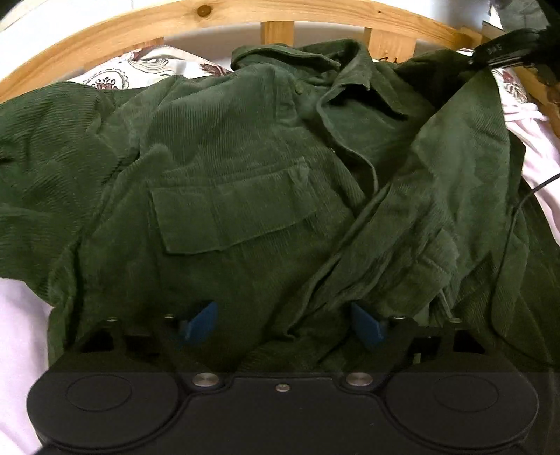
The actual distance between the wooden headboard seen at (105, 52) and the spot at (362, 286) is close to 0.405 metres.
The camera is separated from the green corduroy shirt seen at (245, 168) by 0.221 metres.
Along the camera's viewing axis, the spot at (362, 286) is 0.158 metres out.
Along the camera's viewing axis, the spot at (371, 272) is 0.160 metres out.
From the camera's viewpoint, the farther of the spot at (281, 279) and the wooden headboard seen at (105, 52) is the wooden headboard seen at (105, 52).
Seen from the camera, of the spot at (307, 186) and the spot at (62, 281) the further one is the spot at (307, 186).
Seen from the camera, of the spot at (315, 247) and the spot at (287, 386) the further one is the spot at (315, 247).
